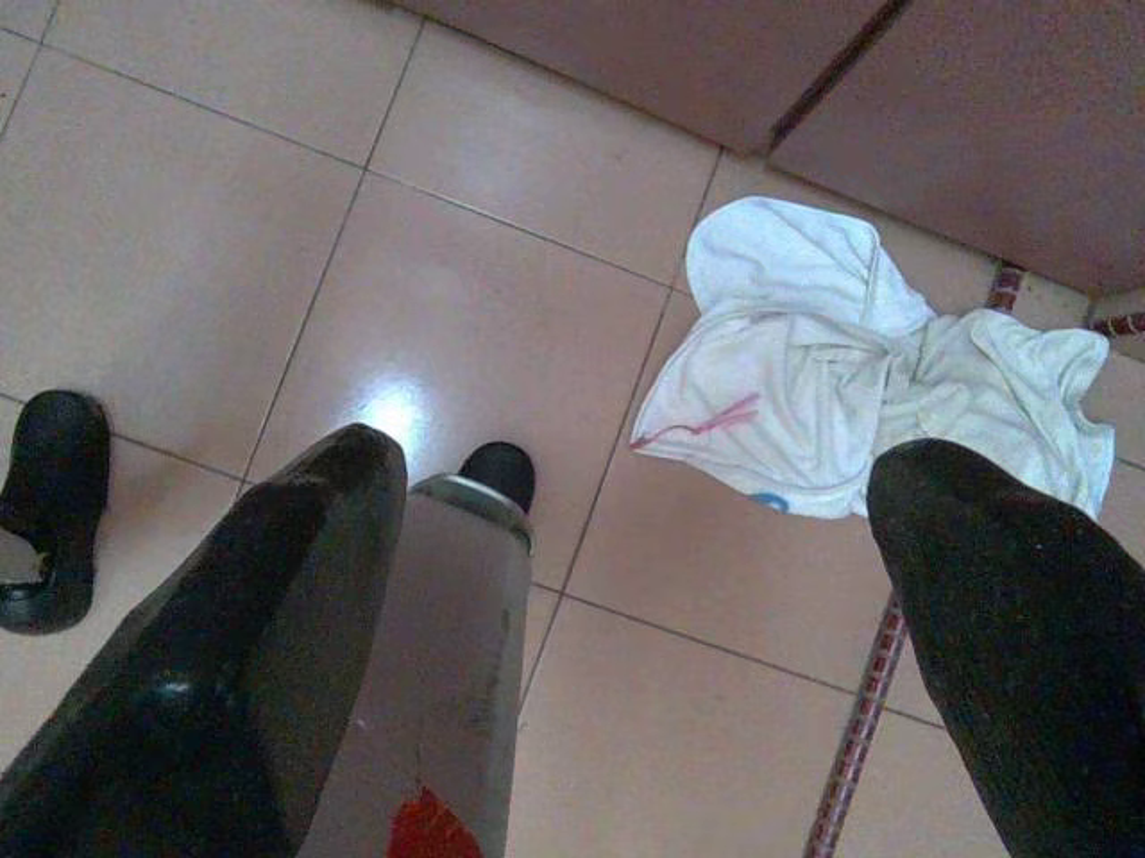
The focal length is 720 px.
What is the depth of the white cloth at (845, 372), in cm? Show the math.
Actual size ~ 41.7 cm
Opposite edges: (694, 327), (1112, 451)
Size in pixels = sqrt((1112 - 694)**2 + (451 - 327)**2) = 436 px
Depth = focal length * actual size / size in pixels = 720 * 41.7 / 436 = 68.9 cm
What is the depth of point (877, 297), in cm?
67.2
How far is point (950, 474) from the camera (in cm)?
8.4
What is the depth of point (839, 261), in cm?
67.0
